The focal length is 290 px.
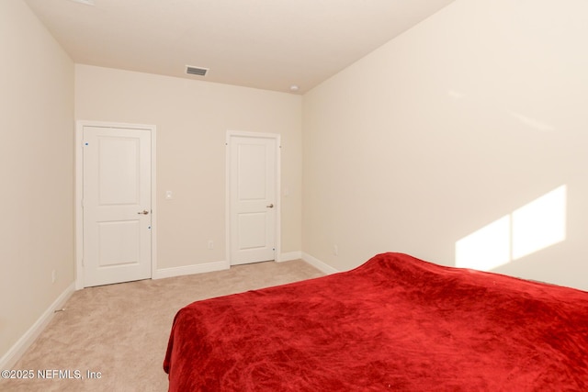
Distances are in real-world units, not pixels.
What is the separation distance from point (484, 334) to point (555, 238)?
2.65 ft

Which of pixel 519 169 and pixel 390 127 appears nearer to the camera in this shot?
pixel 519 169

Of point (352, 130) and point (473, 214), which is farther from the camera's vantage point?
point (352, 130)

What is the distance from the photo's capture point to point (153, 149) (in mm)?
3951

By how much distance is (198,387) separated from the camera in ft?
3.52

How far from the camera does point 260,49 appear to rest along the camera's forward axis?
3.18 m

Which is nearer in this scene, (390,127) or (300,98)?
(390,127)

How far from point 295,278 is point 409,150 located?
2.29m

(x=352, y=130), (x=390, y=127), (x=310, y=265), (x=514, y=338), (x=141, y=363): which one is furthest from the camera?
(x=310, y=265)

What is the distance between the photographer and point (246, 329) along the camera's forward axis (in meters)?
1.46

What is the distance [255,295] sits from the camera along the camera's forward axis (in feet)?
6.15

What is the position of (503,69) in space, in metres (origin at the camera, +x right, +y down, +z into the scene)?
(1.44, -0.87, 1.97)

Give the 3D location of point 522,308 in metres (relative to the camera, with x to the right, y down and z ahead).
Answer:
(1.17, 0.57, 1.47)

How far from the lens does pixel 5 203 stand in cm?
207

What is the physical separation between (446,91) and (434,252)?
4.48 feet

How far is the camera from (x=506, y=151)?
6.41 ft

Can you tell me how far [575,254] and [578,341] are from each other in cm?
60

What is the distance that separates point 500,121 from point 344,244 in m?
2.26

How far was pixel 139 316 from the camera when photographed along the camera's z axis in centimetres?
291

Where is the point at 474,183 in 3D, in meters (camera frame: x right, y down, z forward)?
(1.36, -0.10, 2.16)

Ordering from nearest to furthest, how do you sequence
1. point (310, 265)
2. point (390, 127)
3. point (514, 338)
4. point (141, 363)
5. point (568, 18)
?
point (514, 338), point (568, 18), point (141, 363), point (390, 127), point (310, 265)

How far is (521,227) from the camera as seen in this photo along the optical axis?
6.18 feet

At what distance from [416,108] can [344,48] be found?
1.10 metres
